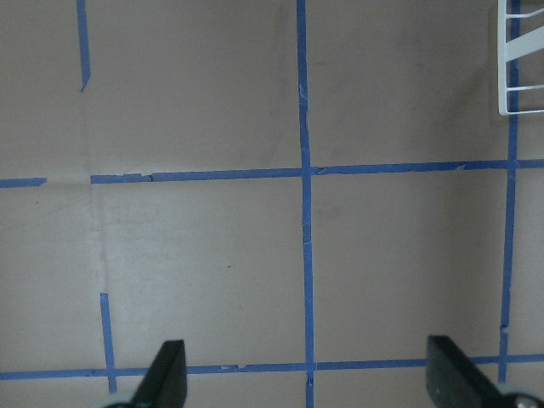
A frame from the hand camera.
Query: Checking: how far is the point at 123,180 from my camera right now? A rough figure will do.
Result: 46 cm
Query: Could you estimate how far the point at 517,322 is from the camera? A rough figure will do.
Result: 48 cm
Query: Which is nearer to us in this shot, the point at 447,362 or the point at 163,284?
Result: the point at 447,362
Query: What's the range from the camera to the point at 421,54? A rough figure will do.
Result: 44 cm
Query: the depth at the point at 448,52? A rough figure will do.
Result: 44 cm
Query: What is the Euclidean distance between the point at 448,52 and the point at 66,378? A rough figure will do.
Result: 60 cm
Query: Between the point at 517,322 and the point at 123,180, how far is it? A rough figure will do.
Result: 50 cm
